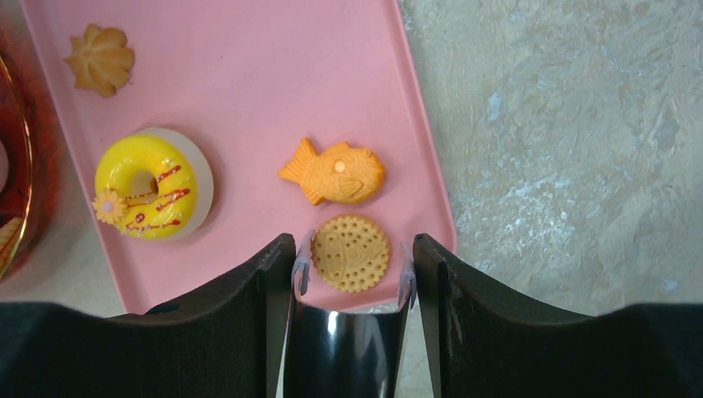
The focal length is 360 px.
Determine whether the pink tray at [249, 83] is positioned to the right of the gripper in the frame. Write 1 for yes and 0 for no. 0
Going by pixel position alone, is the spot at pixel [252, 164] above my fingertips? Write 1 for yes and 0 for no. 1
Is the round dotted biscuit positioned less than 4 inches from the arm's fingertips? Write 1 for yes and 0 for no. 1
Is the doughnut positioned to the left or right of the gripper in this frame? left
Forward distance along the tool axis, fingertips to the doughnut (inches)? 2.5
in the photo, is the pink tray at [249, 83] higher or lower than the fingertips higher
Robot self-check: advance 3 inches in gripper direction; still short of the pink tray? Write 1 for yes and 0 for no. 1
